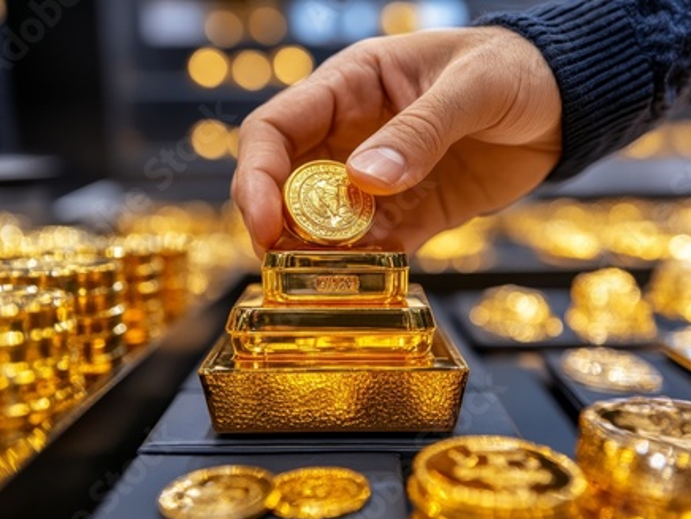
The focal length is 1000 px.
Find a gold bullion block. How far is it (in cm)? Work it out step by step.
Pixel: (333, 394)
Opposite edges: (206, 394), (463, 388)
Apparent size = √((463 − 206)² + (394 − 388)²) = 257 px
Real size ≈ 9.2 cm
Depth = focal length × real size ÷ apparent size = 1000 × 9.2 ÷ 257 = 35.8 cm
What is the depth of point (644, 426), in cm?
31.9
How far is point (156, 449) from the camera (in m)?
0.36
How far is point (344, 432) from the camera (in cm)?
36.6
